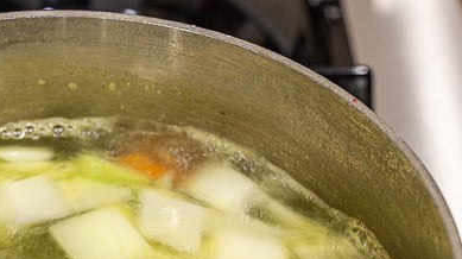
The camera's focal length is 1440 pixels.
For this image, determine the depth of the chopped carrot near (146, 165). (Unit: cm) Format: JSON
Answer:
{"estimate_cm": 50.9}
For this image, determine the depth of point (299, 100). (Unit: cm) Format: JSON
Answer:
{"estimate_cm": 46.0}
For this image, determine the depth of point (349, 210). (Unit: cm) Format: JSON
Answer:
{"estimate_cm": 48.1}
